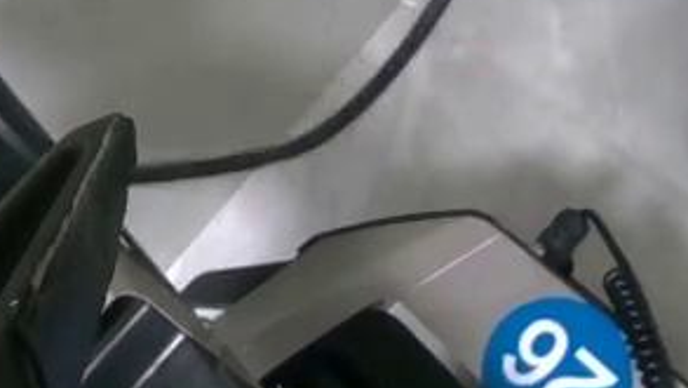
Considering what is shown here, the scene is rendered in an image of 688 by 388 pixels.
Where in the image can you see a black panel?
[390,372]

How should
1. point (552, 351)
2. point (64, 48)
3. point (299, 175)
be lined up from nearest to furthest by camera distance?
point (552, 351) → point (64, 48) → point (299, 175)

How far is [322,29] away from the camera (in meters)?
0.903

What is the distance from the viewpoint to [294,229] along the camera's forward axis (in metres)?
0.974

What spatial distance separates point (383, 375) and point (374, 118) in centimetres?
44.7

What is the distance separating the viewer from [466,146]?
0.861 metres

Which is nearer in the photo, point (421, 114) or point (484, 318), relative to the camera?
point (484, 318)

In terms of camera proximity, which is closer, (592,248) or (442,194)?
(592,248)

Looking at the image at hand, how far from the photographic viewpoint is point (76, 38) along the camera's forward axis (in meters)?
0.748

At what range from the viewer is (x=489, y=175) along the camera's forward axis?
83.7 cm

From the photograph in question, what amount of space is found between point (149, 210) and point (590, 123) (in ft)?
1.746

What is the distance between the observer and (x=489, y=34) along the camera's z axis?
875 millimetres

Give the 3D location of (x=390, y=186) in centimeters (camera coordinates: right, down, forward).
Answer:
(5.5, -0.9, 90.7)

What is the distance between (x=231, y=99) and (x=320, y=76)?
4.73 inches

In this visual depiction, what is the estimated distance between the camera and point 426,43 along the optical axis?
91.6 centimetres

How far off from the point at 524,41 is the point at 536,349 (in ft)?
1.461

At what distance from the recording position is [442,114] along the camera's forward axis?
0.888 metres

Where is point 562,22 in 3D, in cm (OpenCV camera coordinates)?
(24.2, -19.1, 82.9)

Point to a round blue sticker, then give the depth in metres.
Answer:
(560, 363), 0.498 metres
